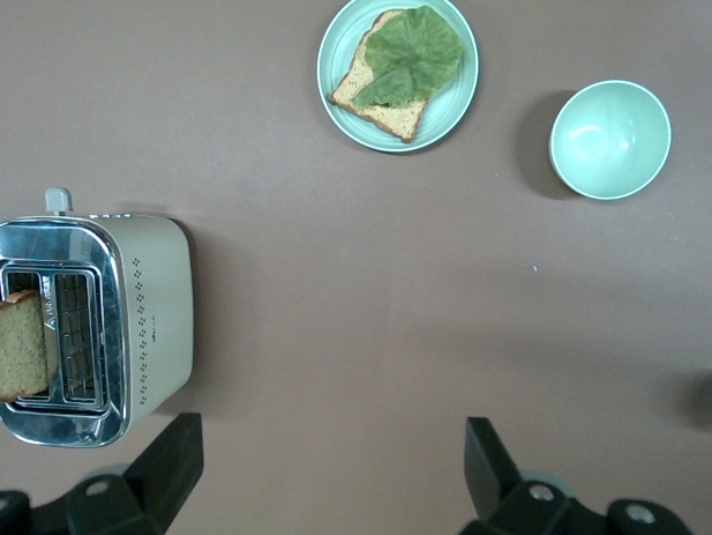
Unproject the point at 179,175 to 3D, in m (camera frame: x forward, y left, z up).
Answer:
(0.616, 0.242, 0.127)

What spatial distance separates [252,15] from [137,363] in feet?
1.490

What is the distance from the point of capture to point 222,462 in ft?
2.185

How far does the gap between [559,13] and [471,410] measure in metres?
0.529

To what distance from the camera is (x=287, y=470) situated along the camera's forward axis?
65.8 centimetres

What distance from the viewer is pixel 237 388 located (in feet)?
2.130

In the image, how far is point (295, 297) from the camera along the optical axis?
0.624m

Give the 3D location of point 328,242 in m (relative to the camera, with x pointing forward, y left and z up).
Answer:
(0.610, 0.038, 0.034)

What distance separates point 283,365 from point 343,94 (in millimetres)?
375

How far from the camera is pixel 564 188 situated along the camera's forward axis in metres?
0.575

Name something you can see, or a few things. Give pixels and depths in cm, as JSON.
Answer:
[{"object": "toaster", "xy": [127, 325], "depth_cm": 47.6}]

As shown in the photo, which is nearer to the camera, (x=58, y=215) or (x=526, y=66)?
(x=58, y=215)

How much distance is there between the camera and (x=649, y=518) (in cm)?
9.4

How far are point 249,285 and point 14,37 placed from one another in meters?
0.460

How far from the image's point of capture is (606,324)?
1.940 feet

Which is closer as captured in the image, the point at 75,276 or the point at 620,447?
the point at 75,276

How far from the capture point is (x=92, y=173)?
0.626 meters

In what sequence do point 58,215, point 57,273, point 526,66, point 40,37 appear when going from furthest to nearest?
1. point 40,37
2. point 526,66
3. point 58,215
4. point 57,273
